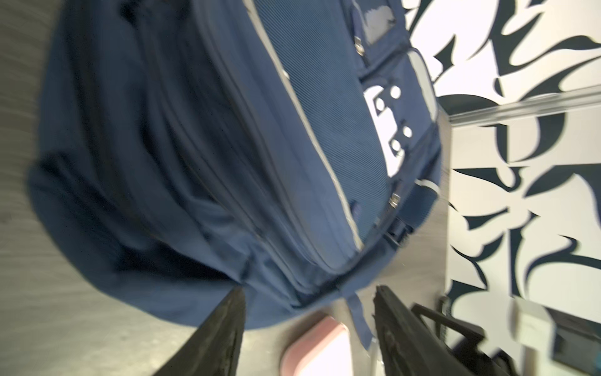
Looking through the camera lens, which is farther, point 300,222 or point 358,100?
point 358,100

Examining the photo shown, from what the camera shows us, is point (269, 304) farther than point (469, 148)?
No

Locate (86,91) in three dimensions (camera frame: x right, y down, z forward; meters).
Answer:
(-0.109, -0.042, 0.104)

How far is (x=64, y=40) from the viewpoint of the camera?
0.336 feet

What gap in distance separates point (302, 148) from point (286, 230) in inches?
2.32

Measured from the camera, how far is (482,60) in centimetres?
47.3

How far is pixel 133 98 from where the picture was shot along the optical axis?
11.3 cm

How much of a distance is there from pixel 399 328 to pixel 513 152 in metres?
0.777

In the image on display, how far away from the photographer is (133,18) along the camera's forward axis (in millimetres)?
116

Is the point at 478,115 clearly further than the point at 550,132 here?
Yes

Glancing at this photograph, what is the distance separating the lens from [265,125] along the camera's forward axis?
0.446ft

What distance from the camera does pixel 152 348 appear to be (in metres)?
0.154

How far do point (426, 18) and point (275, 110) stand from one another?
1.437 feet

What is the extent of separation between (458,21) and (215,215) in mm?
529

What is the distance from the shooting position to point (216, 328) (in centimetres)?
6.9

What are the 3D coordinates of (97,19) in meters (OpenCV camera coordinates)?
(-0.105, -0.076, 0.105)

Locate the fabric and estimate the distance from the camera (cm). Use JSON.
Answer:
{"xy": [227, 146], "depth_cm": 13.4}

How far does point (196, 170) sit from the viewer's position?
12.9cm
